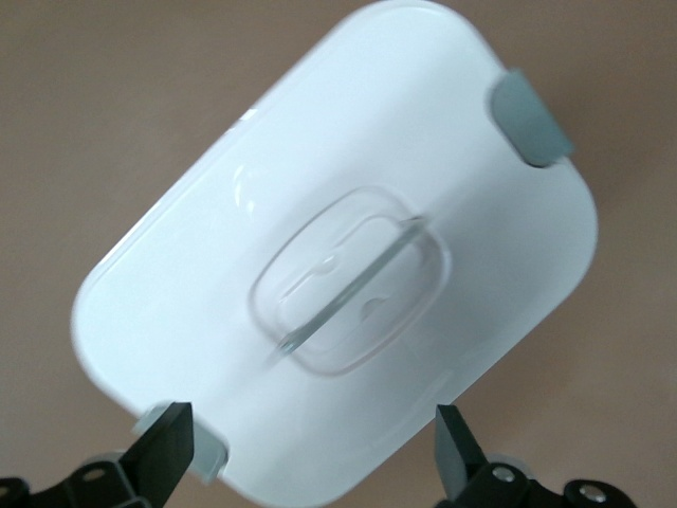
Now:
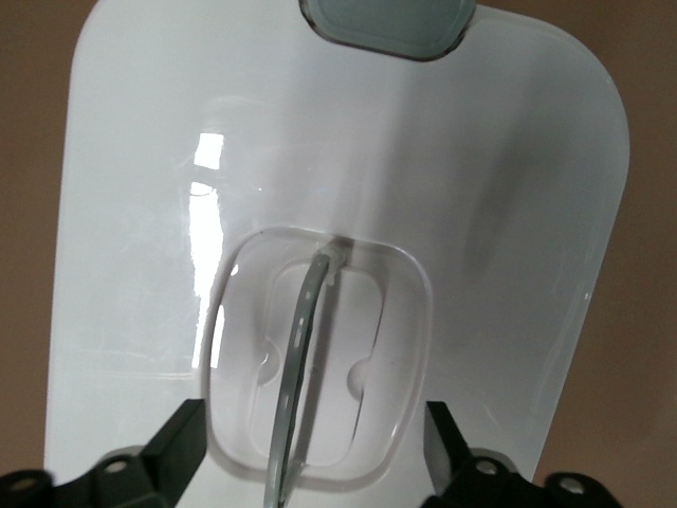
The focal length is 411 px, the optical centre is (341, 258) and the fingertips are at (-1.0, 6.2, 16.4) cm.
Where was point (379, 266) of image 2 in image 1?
[427, 251]
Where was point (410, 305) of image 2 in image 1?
[425, 286]
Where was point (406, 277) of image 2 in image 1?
[433, 268]
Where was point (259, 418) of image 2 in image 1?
[294, 297]
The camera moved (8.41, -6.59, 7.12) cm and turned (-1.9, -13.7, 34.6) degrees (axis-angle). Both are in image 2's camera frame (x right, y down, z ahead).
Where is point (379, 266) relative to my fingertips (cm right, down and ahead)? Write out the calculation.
Same point in image 1: (427, 251)
Lens distortion: small
Without the rotation = (427, 251) rotated by (1.9, 13.7, -34.6) degrees = (506, 155)
Disparity in x = 506 - 379 = 127 px
Pixels from centre = 506 - 341 = 165 px
Depth = (focal length * move right - pixels from centre * move ahead) / disparity = (411 * 8.41 - 165 * 7.12) / 127 = (3456.51 - 1174.8) / 127 = 2281.71 / 127 = 18.0 cm
Right of the camera = (x - centre x) * depth / focal length = (379 - 341) * 18.0 / 411 = 1.7 cm
Down from the camera = (y - centre y) * depth / focal length = (266 - 258) * 18.0 / 411 = 0.4 cm
Offset = (right, down, depth) - fingertips = (1.7, 0.4, 18.0) - (-1.0, 6.2, 16.4) = (2.7, -5.8, 1.6) cm
If I closed now, would that point be between the fingertips? no
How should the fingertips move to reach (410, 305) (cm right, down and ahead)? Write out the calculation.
Same point in image 1: (425, 286)
Lens distortion: small
Without the rotation = (425, 286) rotated by (1.9, 13.7, -34.6) degrees = (526, 187)
Disparity in y = 187 - 305 = -118 px
Pixels from centre = 187 - 258 = -71 px
Depth = (focal length * move down - pixels from centre * move ahead) / disparity = (411 * (-6.59) - (-71) * 7.12) / (-118) = (-2708.49 - (-505.52)) / (-118) = -2202.97 / (-118) = 18.7 cm
Right of the camera = (x - centre x) * depth / focal length = (410 - 341) * 18.7 / 411 = 3.1 cm
Down from the camera = (y - centre y) * depth / focal length = (305 - 258) * 18.7 / 411 = 2.1 cm
Offset = (right, down, depth) - fingertips = (3.1, 2.1, 18.7) - (-1.0, 6.2, 16.4) = (4.1, -4.1, 2.3) cm
If I closed now, would that point be between the fingertips? no
